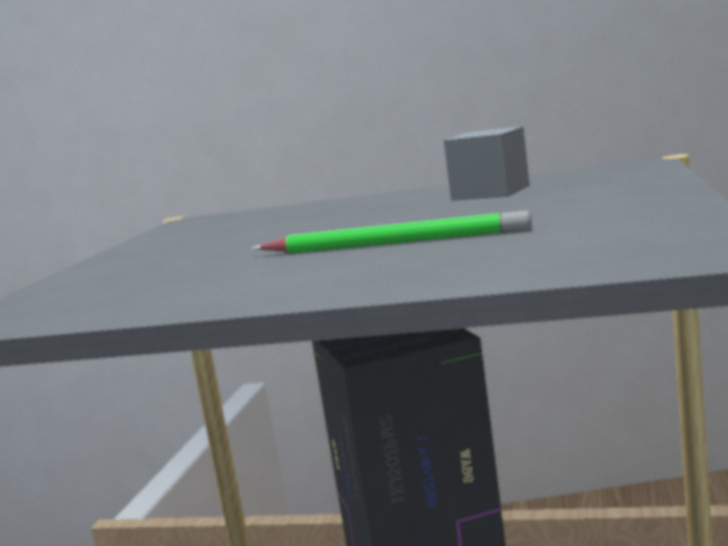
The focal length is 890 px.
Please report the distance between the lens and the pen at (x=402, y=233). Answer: 37 centimeters
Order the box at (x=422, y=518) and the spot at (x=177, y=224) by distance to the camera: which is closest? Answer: the box at (x=422, y=518)
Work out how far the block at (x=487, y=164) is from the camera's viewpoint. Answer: 46 centimeters
